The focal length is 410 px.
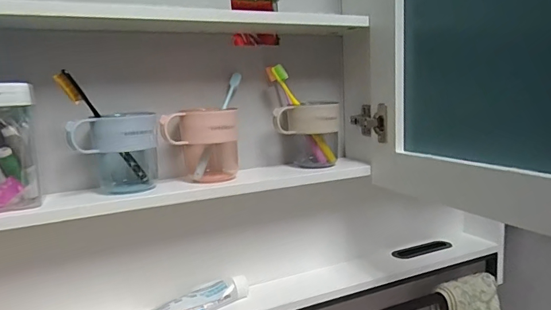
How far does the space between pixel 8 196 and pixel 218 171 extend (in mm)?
263

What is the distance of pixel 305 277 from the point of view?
28.62 inches

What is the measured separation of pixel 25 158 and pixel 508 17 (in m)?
0.638

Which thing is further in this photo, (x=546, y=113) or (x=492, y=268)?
(x=492, y=268)

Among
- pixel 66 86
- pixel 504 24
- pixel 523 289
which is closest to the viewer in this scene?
pixel 66 86

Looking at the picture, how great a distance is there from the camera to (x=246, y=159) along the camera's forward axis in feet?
2.278

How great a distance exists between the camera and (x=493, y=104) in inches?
24.41

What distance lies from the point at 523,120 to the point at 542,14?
141mm

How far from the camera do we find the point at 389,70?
0.603 m

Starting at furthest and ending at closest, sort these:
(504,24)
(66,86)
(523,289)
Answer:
(523,289)
(504,24)
(66,86)

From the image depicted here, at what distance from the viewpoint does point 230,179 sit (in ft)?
2.041

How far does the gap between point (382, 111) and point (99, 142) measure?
0.401m

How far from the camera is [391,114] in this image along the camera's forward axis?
0.607 m

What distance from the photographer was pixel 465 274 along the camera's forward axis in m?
0.824

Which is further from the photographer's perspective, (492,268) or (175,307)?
(492,268)

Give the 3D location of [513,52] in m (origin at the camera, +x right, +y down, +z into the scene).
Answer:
(0.316, -0.136, 0.550)

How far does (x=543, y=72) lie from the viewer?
487 mm

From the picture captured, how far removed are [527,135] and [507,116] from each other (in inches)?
1.93

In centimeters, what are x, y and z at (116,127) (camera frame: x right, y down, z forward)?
(-20.4, -3.5, 53.1)

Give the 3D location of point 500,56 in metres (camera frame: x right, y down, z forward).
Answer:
(0.318, -0.139, 0.586)

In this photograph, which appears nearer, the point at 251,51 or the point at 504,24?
the point at 504,24

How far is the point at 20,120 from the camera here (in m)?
0.491

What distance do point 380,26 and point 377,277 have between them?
1.354 ft
